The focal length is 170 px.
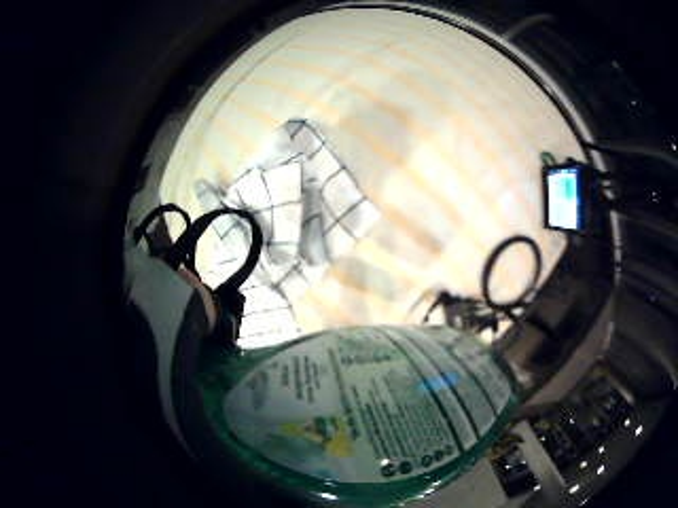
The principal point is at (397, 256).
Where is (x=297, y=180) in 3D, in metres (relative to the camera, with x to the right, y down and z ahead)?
(-0.130, -0.098, 0.189)

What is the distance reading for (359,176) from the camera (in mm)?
214

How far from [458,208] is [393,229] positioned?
0.098 metres

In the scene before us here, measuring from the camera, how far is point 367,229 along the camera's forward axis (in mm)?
232

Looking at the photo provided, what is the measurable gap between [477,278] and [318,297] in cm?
25.9

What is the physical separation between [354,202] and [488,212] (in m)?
0.194

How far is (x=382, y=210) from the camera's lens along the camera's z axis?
228mm

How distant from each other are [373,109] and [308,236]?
206 millimetres

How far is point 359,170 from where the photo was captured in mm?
211

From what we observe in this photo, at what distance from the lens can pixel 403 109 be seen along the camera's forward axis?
18.9 centimetres

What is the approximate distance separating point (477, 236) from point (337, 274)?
21.7cm

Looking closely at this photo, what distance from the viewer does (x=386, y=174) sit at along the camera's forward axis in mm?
216

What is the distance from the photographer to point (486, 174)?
21.8cm

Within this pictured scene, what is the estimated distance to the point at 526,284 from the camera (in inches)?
10.66

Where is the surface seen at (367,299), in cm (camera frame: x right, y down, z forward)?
(-4.6, 6.8, 26.3)

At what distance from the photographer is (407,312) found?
0.894 feet

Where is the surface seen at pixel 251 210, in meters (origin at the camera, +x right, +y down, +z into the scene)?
(-0.215, -0.067, 0.189)

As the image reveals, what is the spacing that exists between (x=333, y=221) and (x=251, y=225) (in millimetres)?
131
